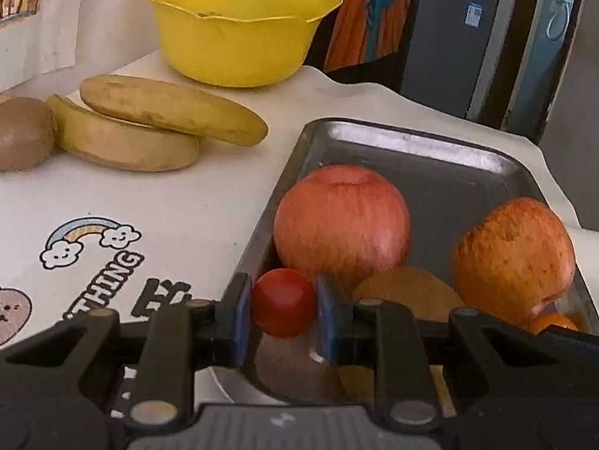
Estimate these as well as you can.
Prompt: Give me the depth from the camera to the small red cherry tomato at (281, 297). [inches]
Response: 5.6 inches

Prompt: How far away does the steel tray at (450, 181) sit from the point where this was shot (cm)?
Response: 34.6 centimeters

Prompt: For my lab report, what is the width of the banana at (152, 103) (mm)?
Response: 31 millimeters

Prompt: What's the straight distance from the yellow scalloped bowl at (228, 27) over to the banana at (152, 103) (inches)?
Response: 5.8 inches

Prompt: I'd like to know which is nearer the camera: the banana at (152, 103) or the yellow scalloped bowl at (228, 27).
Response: The banana

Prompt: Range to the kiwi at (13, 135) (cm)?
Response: 24.3 centimeters

